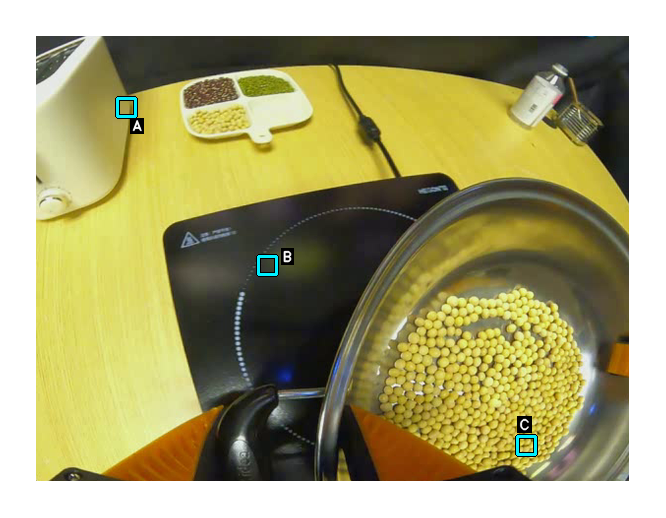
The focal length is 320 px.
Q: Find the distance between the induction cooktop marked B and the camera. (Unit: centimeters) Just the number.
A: 21.7
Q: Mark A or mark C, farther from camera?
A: mark A
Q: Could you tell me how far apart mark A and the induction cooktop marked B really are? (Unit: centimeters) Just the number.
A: 32.4
